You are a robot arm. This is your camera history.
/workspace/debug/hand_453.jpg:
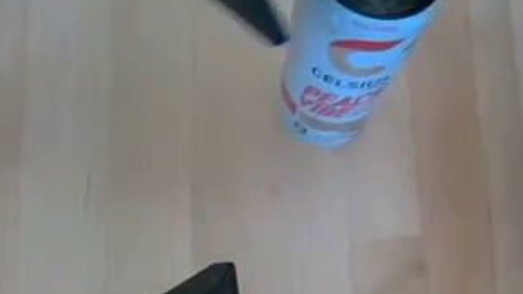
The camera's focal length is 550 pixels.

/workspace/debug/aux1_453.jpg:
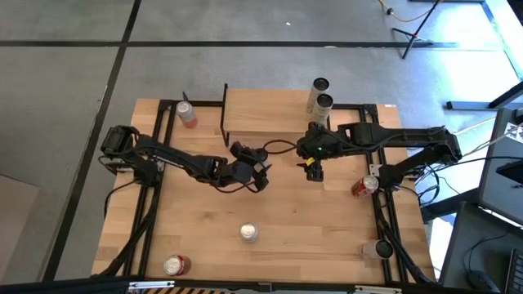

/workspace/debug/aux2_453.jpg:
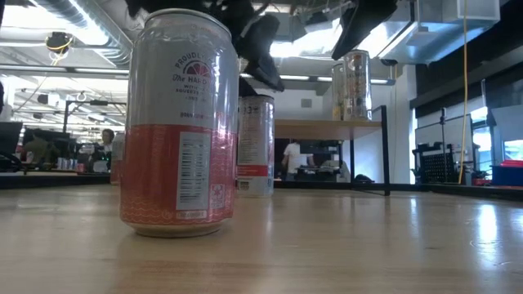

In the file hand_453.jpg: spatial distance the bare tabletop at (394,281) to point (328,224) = 5.3 cm
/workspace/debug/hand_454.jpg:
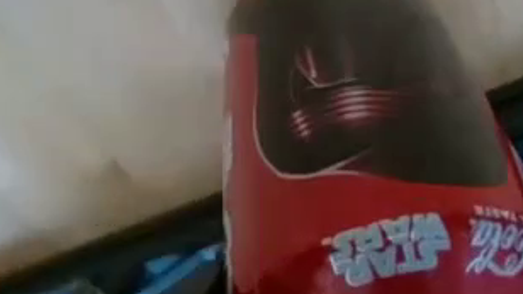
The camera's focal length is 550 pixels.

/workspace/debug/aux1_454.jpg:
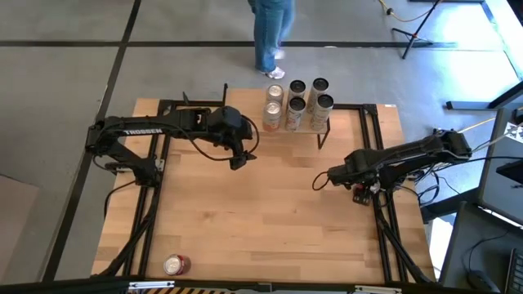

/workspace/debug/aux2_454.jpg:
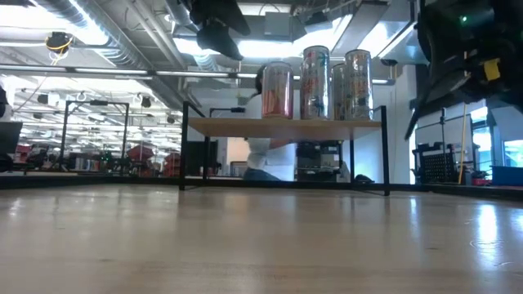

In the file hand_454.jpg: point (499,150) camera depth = 9.3 cm
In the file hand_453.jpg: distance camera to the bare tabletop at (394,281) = 32.6 cm
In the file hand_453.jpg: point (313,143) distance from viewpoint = 34.5 cm
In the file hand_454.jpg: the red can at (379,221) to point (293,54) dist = 4.9 cm
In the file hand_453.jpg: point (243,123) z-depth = 35.1 cm
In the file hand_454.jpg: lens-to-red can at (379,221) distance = 7.8 cm
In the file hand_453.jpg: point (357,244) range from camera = 33.2 cm
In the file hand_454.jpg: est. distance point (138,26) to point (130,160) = 5.2 cm
